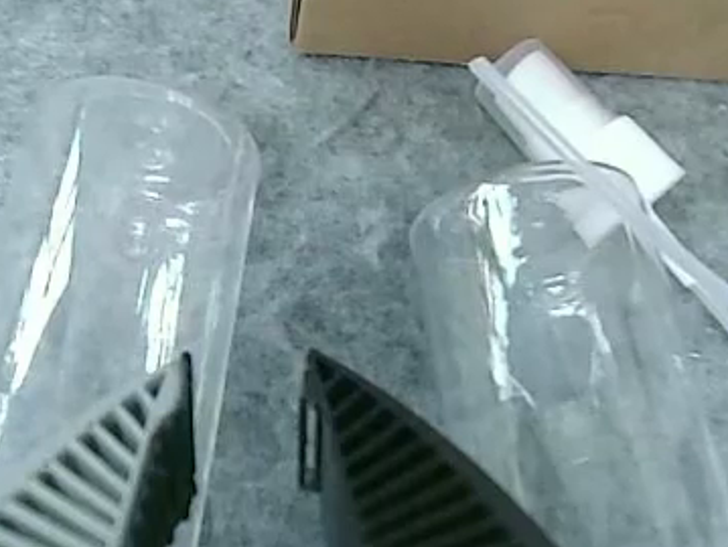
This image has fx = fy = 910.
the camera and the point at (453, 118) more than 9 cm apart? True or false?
True.
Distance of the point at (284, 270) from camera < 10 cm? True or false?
False.
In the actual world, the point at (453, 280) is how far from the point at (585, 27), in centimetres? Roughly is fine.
7 cm.
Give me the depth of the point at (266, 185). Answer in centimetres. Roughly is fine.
20 cm.
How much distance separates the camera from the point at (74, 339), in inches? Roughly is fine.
7 in.
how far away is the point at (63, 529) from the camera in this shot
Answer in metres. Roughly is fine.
0.09 m.
